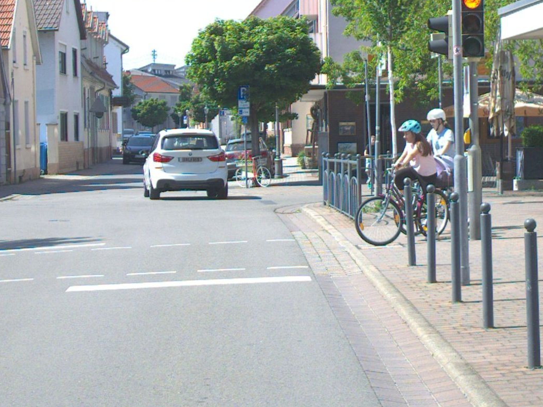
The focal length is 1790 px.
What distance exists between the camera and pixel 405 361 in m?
12.1

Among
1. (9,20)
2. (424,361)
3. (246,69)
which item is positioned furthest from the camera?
(9,20)

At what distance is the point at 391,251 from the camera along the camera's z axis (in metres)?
20.4

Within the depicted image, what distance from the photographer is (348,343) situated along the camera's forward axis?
12.8 meters

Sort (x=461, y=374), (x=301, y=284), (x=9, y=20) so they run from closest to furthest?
(x=461, y=374)
(x=301, y=284)
(x=9, y=20)

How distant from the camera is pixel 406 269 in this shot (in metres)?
18.2

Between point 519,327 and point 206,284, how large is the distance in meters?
5.13

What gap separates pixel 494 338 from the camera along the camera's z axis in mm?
12445

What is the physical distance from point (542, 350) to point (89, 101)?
67.5 metres

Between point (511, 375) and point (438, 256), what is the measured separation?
28.0ft

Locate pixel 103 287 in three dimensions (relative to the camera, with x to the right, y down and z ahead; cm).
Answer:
(-166, 83, 1769)

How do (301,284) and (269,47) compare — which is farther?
(269,47)

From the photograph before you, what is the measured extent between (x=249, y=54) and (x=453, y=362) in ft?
134

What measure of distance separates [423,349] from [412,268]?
576 centimetres

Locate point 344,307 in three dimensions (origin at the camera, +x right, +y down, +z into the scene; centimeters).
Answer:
(62, 88, 1529)

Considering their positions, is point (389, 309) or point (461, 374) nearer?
point (461, 374)

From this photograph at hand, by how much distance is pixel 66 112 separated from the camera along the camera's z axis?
72371 mm

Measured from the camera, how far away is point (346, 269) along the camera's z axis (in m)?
19.0

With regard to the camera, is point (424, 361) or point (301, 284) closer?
point (424, 361)

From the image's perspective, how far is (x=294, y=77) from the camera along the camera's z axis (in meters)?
52.2

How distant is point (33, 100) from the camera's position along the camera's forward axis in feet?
204

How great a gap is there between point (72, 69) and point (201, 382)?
6228 centimetres

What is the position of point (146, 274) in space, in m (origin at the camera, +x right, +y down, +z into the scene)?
(-1.33, 0.75, 18.98)
